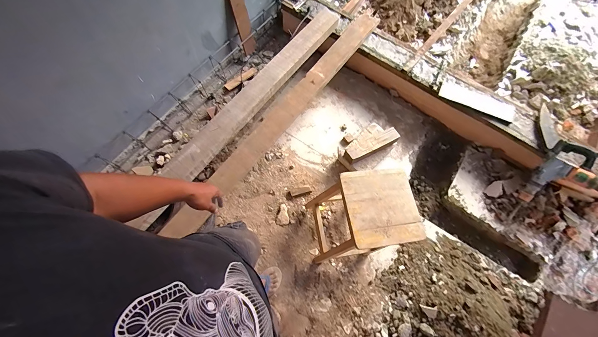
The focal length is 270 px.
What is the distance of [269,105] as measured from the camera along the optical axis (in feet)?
5.85

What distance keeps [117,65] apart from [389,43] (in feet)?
5.24

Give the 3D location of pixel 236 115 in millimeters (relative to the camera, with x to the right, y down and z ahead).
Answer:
(-330, -278, 1404)

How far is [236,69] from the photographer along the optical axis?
1947 mm

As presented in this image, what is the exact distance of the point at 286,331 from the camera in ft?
4.16

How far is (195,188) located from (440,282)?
131.6 cm

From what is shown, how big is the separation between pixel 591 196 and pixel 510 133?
54.8cm

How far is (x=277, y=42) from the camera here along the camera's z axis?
2.16 meters

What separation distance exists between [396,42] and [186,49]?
53.49 inches

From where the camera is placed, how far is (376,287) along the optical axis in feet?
4.60

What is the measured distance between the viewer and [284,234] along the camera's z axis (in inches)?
57.16

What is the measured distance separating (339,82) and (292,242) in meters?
1.15

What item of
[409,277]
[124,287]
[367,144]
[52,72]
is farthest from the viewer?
[367,144]

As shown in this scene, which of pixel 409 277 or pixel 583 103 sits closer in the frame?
pixel 409 277

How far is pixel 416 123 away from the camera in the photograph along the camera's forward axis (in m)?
1.80

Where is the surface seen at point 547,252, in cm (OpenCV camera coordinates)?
(142.1, 47.8, 152.8)

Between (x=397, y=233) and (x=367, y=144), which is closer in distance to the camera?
(x=397, y=233)

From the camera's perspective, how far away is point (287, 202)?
1527 mm

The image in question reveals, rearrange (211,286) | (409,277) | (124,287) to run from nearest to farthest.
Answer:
(124,287)
(211,286)
(409,277)

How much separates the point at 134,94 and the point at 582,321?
2416 millimetres

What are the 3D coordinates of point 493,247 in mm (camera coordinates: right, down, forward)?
(1216, 493, 1668)

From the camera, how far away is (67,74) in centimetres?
117.0

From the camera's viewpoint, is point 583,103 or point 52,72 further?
point 583,103
